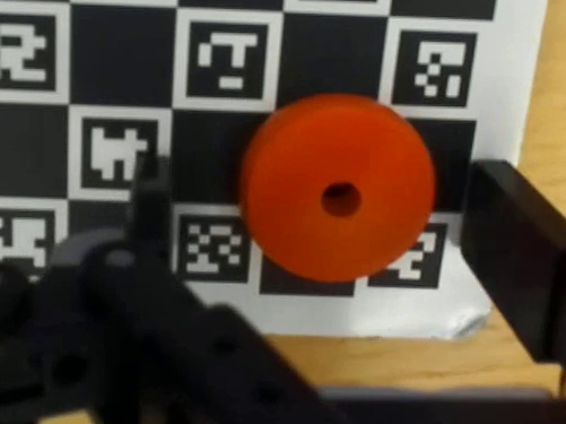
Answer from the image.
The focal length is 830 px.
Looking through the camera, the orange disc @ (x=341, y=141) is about 15.4 cm away.
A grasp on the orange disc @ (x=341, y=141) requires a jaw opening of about 3.7 cm.
